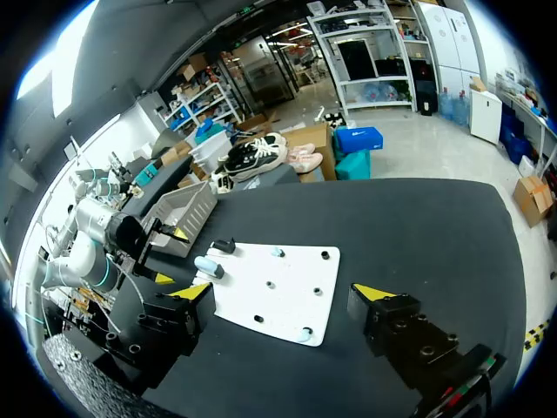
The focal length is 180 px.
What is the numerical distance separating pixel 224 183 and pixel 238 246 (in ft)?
2.206

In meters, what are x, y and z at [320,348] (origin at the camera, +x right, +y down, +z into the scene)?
(0.052, 0.177, 0.200)

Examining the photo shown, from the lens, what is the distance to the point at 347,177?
1.142 m

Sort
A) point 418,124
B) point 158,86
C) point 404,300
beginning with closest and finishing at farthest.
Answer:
point 404,300
point 418,124
point 158,86

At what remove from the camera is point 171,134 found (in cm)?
335.7

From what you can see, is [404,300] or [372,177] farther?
[372,177]

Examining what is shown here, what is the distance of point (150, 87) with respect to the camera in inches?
115.68

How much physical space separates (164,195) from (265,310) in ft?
2.208

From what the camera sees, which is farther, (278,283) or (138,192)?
(138,192)

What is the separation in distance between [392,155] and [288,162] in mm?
1295

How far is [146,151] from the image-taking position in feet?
11.621

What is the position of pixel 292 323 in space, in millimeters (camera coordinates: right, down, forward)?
(15, 150, 233)

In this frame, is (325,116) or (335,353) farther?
(325,116)

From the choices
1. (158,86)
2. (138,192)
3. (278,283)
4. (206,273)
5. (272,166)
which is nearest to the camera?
(278,283)

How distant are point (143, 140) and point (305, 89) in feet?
15.490

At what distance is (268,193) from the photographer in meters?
0.483

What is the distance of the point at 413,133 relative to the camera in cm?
159.4

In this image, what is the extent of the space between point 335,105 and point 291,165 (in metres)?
2.906

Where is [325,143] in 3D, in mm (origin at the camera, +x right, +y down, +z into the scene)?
(265, -460, 1032)

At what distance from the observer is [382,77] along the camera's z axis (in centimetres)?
174.3

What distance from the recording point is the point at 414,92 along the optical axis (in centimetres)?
169.1

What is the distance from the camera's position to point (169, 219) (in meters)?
0.672

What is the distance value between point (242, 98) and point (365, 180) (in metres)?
3.384
